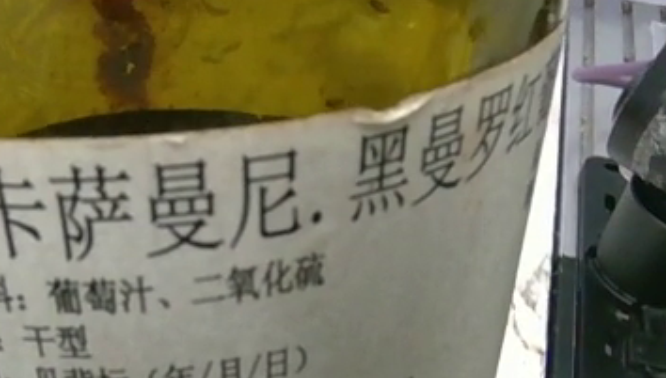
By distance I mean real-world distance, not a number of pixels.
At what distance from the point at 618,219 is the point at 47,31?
1.369 feet

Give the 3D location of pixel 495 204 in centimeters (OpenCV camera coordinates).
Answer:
(1.3, 0.1, 7.1)

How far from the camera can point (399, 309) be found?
0.219ft

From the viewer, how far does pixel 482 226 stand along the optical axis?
0.231ft

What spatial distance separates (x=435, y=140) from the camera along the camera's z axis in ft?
0.205

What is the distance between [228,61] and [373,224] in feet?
0.053

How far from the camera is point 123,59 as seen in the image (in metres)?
0.056

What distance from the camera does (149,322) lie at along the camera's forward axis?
2.29 inches

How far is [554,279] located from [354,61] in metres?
0.429

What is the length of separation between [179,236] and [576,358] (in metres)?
0.395

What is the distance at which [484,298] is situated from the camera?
0.075 m

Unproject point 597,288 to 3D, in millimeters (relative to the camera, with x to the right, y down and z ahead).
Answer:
(139, 54, 450)

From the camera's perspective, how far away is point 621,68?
620 mm

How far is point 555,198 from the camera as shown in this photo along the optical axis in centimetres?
51.7

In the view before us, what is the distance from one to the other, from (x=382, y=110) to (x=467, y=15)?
0.033ft

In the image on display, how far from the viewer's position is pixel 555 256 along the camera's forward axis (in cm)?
47.7

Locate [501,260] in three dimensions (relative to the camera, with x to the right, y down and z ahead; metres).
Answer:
(0.015, 0.007, 0.076)
